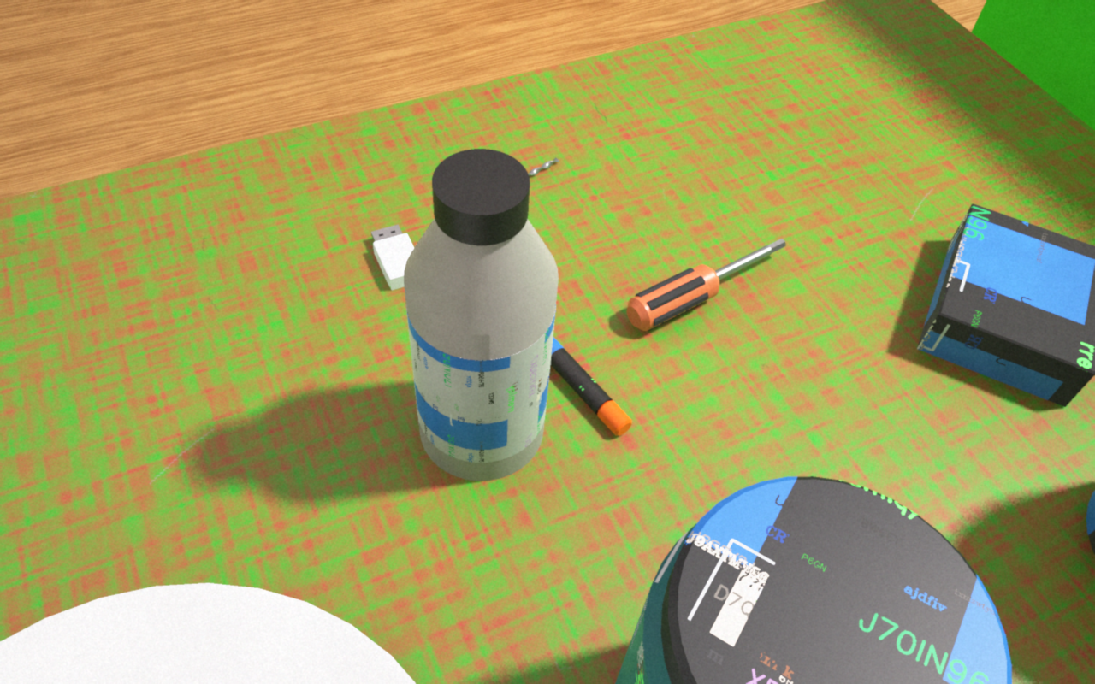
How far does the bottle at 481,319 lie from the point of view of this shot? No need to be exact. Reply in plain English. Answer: Estimated at 29 centimeters.
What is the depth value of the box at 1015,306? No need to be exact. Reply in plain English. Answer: It's about 41 centimeters away.
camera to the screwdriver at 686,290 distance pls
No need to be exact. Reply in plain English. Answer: 42 centimeters, roughly.
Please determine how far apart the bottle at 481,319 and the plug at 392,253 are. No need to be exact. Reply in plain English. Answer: About 16 centimeters, straight-line.
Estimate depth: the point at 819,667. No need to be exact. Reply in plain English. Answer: About 21 centimeters from the camera.
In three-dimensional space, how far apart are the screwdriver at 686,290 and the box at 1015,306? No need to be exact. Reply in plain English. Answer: Approximately 15 centimeters.
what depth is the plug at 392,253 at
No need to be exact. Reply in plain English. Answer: 43 centimeters, roughly.
